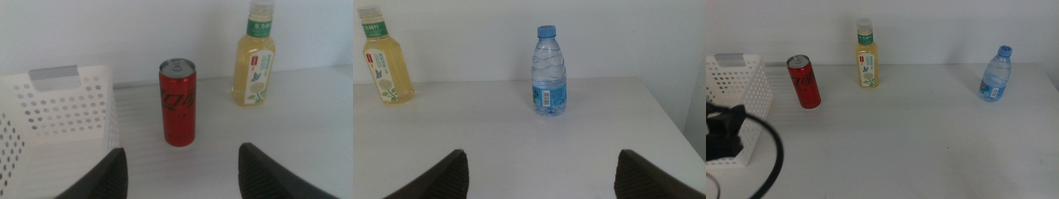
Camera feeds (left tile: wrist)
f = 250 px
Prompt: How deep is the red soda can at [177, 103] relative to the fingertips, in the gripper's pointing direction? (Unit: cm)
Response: 23

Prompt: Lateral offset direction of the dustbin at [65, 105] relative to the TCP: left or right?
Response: left

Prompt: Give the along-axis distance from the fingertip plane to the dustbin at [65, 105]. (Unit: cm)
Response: 28

